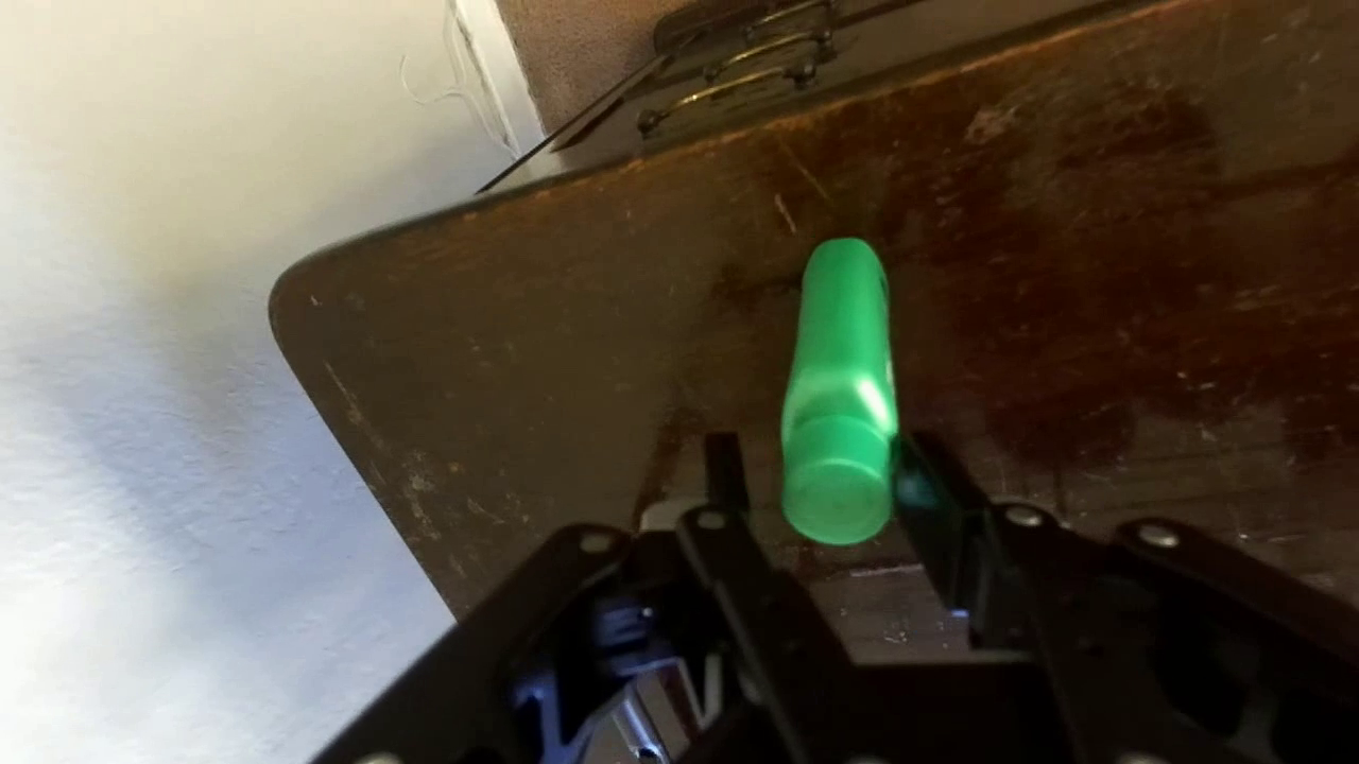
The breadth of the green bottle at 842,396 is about 0.9 inches.
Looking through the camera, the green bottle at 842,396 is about 6.7 inches away.
